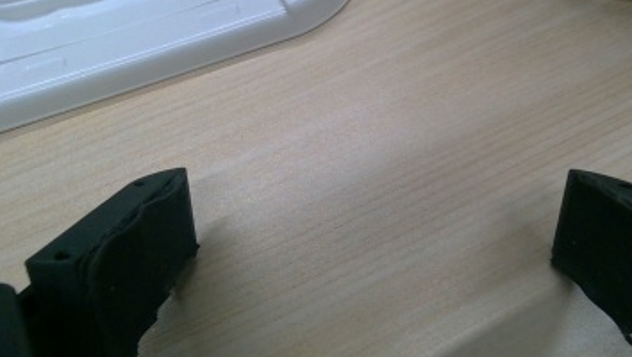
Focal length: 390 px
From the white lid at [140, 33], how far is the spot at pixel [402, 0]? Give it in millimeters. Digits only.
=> 88
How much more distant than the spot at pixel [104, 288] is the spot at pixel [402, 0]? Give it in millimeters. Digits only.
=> 72
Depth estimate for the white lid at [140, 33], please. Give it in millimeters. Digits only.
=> 122
